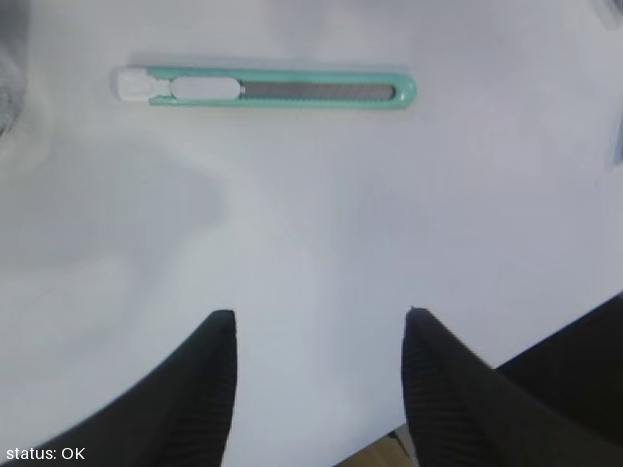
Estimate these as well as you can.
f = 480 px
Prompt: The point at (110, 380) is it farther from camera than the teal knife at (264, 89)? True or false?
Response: true

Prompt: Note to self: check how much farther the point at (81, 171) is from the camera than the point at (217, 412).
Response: Approximately 4.7 inches.

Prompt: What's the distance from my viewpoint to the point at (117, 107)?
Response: 8.4 inches, roughly.

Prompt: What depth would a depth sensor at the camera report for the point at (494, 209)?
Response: It's roughly 9.3 inches from the lens.

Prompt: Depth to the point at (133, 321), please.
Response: 9.5 inches.

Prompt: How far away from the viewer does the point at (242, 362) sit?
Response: About 9.9 inches from the camera.

